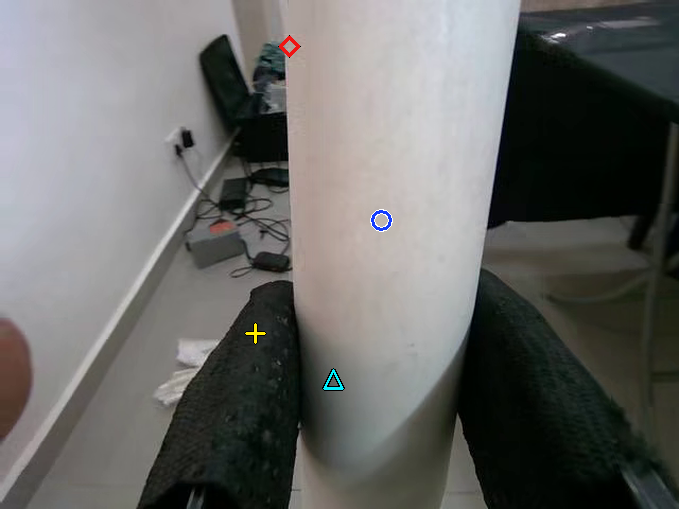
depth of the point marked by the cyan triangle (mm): 73
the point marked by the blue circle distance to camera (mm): 62
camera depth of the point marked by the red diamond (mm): 64
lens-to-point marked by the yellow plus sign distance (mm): 68
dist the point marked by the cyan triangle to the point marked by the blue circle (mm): 29
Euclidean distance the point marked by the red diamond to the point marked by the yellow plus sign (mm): 44
